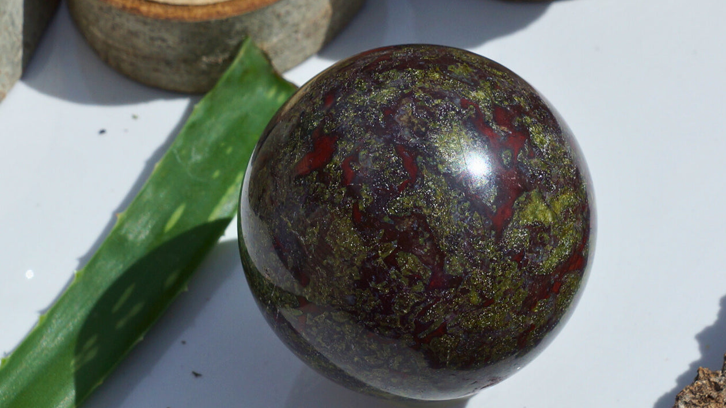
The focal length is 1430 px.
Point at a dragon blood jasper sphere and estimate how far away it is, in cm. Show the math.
Position in the image: (416, 221)
Edge pixels: (364, 389), (468, 52)
Span in the image = sqrt((468 - 364)^2 + (389 - 52)^2) = 353 px
True span ≈ 5.9 cm
Distance = focal length * true span / span in the image = 1430 * 5.9 / 353 = 23.9 cm
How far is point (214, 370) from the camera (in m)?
0.29
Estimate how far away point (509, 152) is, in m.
0.24
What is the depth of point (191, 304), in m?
0.30
